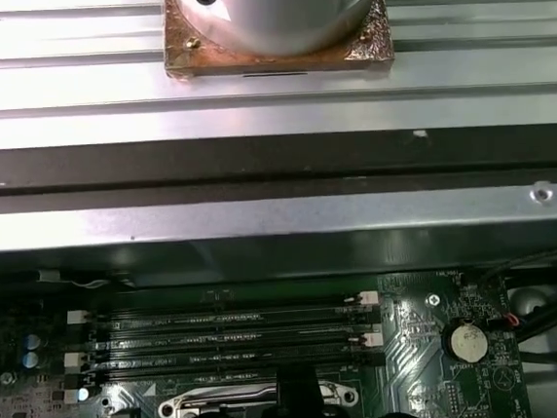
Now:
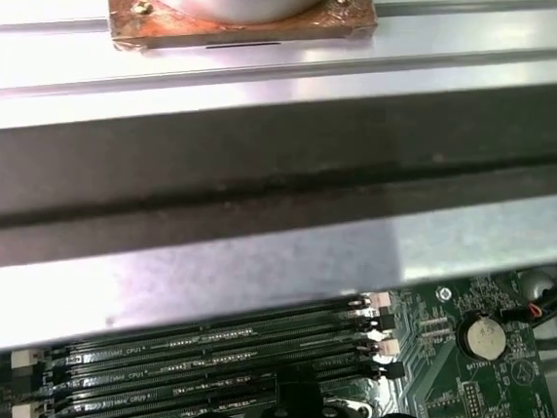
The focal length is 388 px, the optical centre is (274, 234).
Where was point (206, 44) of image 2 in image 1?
[243, 73]
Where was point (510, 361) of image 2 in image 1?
[492, 367]
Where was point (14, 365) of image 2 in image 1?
[68, 322]
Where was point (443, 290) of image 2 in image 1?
[432, 297]
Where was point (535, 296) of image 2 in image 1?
[526, 312]
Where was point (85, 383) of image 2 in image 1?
[120, 344]
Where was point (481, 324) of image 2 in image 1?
[465, 330]
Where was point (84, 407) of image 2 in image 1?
[118, 364]
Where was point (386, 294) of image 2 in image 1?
[376, 293]
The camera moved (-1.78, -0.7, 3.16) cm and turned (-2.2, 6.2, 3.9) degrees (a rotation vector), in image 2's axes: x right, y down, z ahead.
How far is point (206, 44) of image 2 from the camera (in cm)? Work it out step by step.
Match in image 1: (243, 73)
Lens distortion: small
With the camera's turn undone = (243, 73) rotated by (2.2, -6.2, -3.9) degrees = (187, 56)
Disparity in x = 187 - 206 = -19 px
Pixels from centre = 187 - 274 = -87 px
Depth = (focal length × move right - pixels from centre × move ahead) / disparity = (388 × (-1.78) - (-87) × 3.16) / (-19) = (-690.64 - (-274.92)) / (-19) = -415.72 / (-19) = 21.9 cm
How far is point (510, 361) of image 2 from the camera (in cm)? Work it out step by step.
Match in image 1: (492, 367)
Lens distortion: small
With the camera's turn undone = (492, 367) rotated by (2.2, -6.2, -3.9) degrees = (445, 331)
Disparity in x = 445 - 510 = -65 px
Pixels from centre = 445 - 274 = 171 px
Depth = (focal length × move right - pixels from centre × move ahead) / disparity = (388 × (-1.78) - 171 × 3.16) / (-65) = (-690.64 - 540.36) / (-65) = -1231 / (-65) = 18.9 cm
